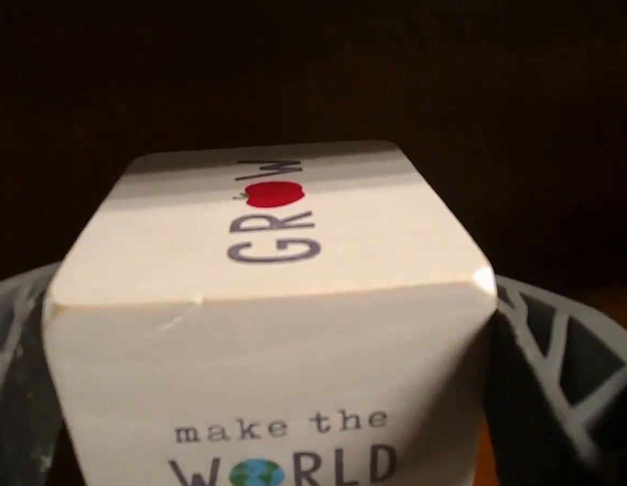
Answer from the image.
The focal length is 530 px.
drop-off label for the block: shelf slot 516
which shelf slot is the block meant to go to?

slot 516

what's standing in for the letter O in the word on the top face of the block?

A picture of an apple takes the place of the O.

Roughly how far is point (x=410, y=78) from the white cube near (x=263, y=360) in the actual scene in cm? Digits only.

27.0

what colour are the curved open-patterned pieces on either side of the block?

They're grey.

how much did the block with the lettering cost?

I can't tell the price from the photo.

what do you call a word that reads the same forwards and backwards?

It's called a palindrome.

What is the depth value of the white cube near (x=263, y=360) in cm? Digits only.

8.8

